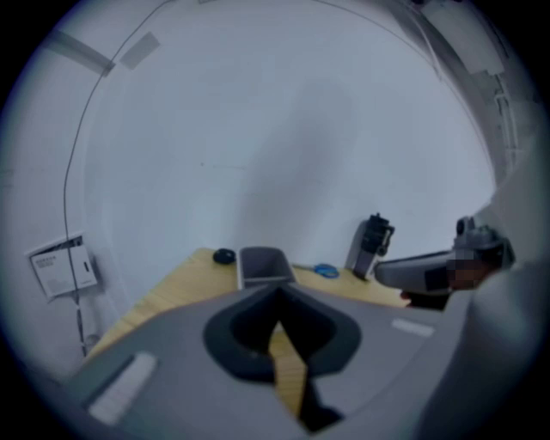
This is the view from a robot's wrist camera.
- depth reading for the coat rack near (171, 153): can't see any coat rack
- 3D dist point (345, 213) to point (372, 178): 14.5 cm
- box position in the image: (262, 265)
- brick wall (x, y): not found
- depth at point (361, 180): 34.0 cm
